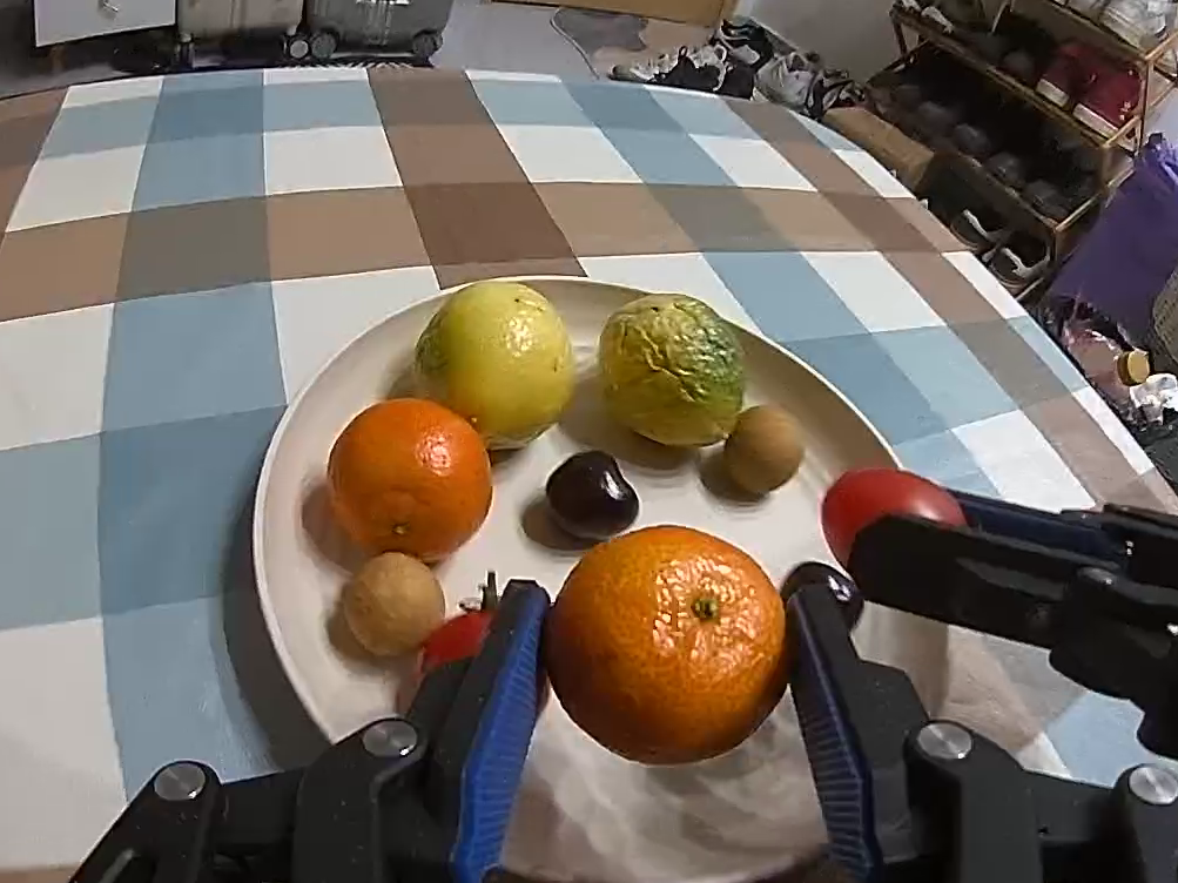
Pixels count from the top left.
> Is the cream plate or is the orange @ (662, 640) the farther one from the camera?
The cream plate
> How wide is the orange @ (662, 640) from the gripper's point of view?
About 3.8 cm
